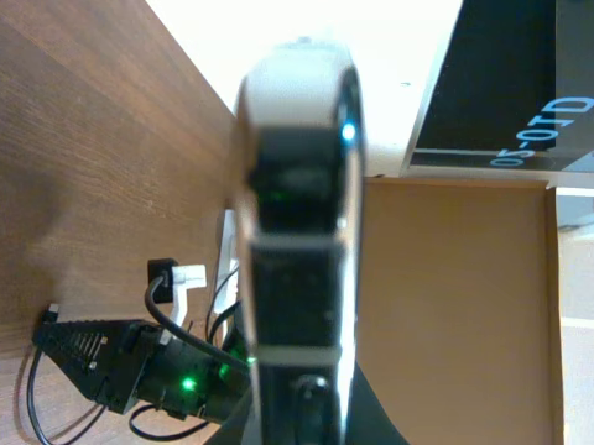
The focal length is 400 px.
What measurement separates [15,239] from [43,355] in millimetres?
115

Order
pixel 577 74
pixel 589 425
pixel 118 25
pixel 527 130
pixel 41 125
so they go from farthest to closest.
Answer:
pixel 589 425 → pixel 527 130 → pixel 577 74 → pixel 118 25 → pixel 41 125

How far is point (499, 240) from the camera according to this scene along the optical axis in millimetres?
1094

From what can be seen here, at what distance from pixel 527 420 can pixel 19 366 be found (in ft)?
3.601

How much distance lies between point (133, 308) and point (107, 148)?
0.201m

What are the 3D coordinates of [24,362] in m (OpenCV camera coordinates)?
(-0.238, 0.123, 0.361)

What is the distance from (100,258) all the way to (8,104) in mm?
183

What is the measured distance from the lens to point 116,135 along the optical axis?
467mm

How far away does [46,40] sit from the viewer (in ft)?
1.187

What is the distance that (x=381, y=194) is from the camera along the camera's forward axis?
119.0 cm

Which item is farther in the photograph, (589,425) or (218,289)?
(589,425)

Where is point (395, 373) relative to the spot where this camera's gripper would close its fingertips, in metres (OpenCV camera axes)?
(0.260, 0.372, 0.965)

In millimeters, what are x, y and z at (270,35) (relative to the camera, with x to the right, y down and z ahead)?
(-36, -255, 548)

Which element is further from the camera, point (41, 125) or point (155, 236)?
point (155, 236)

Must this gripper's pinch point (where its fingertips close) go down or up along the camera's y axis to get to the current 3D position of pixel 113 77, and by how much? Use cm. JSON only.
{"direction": "up", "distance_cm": 19.5}

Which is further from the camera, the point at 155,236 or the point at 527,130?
the point at 527,130

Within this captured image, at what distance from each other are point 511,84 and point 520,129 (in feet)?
0.732

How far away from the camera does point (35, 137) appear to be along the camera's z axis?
1.176ft

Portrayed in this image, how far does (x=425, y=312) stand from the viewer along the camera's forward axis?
1.083 meters

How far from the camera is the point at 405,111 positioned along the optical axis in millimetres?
734

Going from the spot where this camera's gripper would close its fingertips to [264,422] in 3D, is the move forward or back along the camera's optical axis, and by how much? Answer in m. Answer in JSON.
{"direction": "back", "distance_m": 0.036}

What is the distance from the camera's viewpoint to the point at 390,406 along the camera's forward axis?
1043mm

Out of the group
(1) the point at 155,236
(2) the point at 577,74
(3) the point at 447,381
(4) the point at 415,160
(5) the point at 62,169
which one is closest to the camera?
(5) the point at 62,169

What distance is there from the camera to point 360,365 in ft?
3.549

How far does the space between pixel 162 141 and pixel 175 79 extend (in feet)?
0.320

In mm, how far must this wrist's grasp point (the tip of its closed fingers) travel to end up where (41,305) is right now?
369

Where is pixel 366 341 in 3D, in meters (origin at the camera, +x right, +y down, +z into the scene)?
(0.193, 0.328, 1.094)
